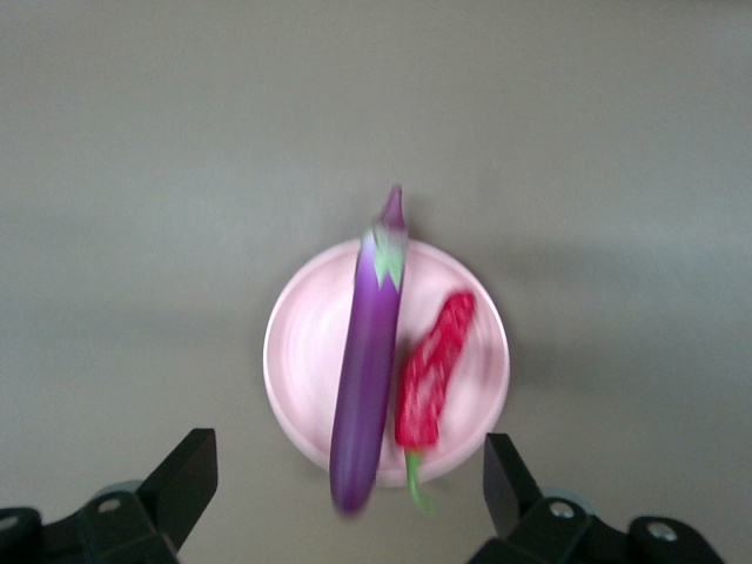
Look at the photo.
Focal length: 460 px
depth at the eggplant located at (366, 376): 34 cm
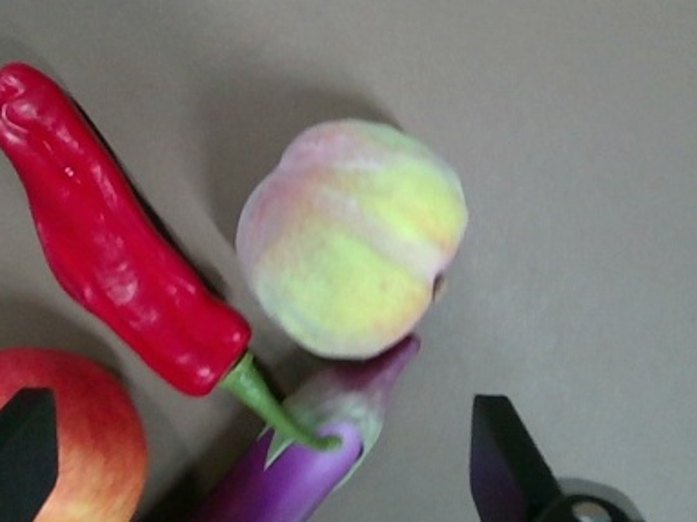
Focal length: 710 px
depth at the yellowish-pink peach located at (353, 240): 21 cm
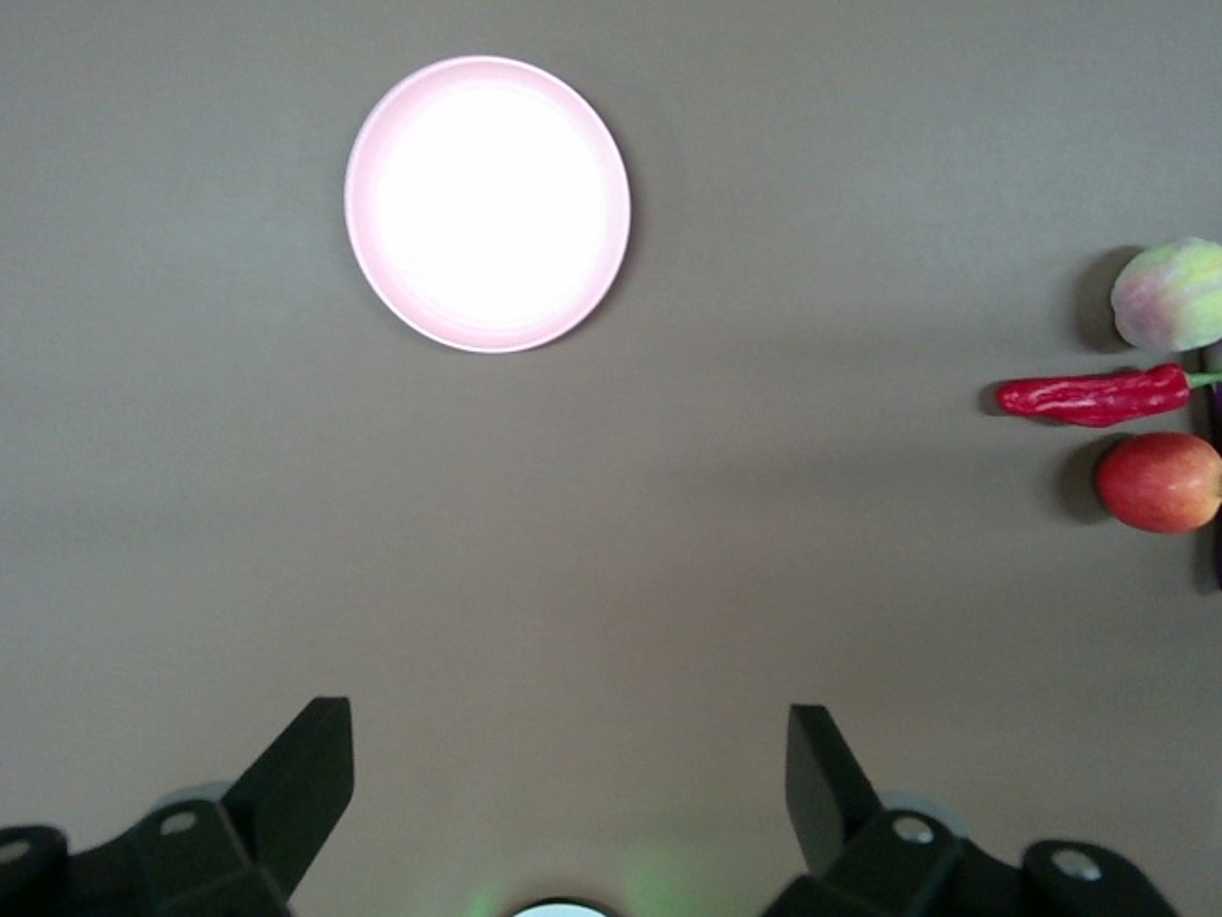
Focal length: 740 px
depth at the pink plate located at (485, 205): 54 cm
